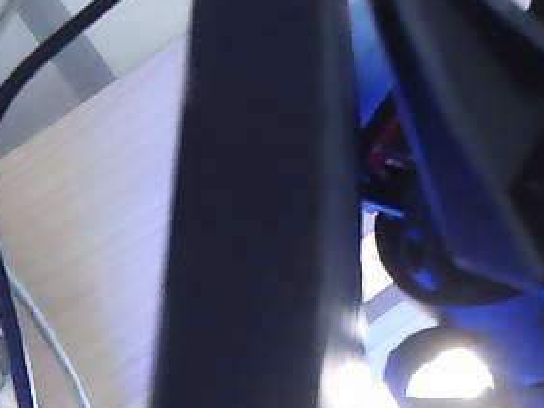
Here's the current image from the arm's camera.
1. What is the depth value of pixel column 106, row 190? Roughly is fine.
Pixel column 106, row 190 has a depth from the camera of 25 inches.
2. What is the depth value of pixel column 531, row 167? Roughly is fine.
Pixel column 531, row 167 has a depth from the camera of 7 inches.
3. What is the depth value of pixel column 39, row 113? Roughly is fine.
Pixel column 39, row 113 has a depth from the camera of 30 inches.
